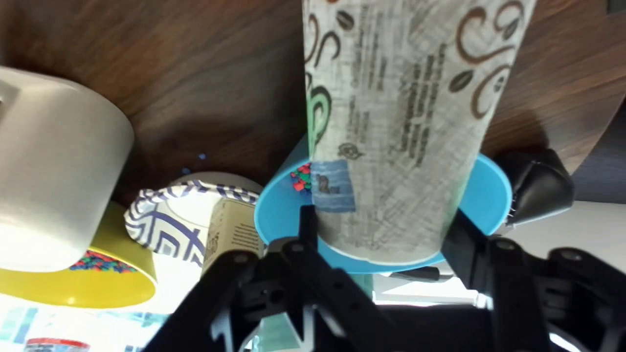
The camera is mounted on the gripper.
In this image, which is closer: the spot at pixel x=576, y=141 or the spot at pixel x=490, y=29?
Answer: The spot at pixel x=490, y=29 is the nearer one.
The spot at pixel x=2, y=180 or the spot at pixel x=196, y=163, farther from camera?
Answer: The spot at pixel x=196, y=163 is more distant.
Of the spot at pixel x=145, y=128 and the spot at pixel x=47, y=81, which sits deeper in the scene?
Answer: It's the spot at pixel x=145, y=128.
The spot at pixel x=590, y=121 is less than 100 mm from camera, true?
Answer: no
